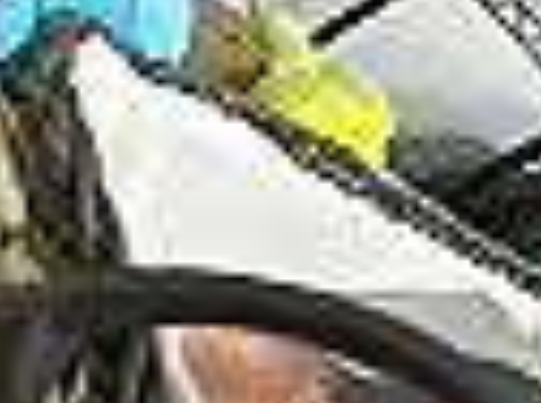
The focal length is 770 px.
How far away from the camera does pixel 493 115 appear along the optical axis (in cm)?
142.6

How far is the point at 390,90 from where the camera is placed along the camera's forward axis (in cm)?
132.8

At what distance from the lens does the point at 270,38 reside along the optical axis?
2.902ft

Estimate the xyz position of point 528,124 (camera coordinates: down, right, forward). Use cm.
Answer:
(-15.3, 50.6, 145.8)

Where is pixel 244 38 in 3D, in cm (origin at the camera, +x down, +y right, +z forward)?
(-17.5, -2.5, 84.6)

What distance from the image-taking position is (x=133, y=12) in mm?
644

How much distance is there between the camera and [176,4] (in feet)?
2.227

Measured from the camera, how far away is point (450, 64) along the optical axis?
128.6 cm

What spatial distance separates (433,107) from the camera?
54.28 inches

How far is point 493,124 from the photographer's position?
1448 mm

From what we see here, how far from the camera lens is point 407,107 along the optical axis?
1370 mm
